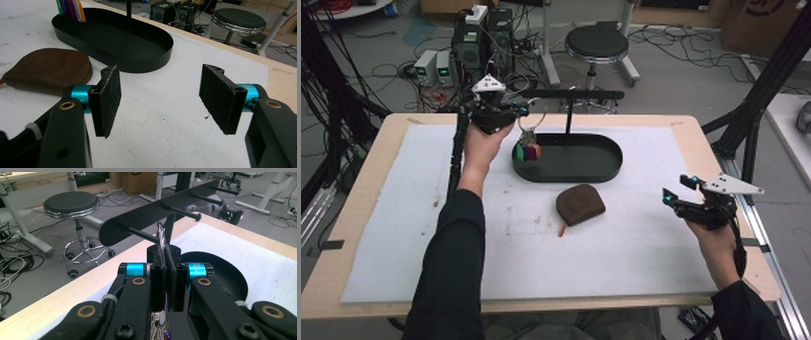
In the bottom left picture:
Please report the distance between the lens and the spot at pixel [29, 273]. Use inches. Roughly 44.7 in
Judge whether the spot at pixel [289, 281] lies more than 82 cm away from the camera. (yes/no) No
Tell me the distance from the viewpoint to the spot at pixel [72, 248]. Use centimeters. Roughly 125.2 cm
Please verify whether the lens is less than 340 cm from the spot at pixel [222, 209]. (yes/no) Yes
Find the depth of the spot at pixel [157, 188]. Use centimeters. Roughly 204.7 cm
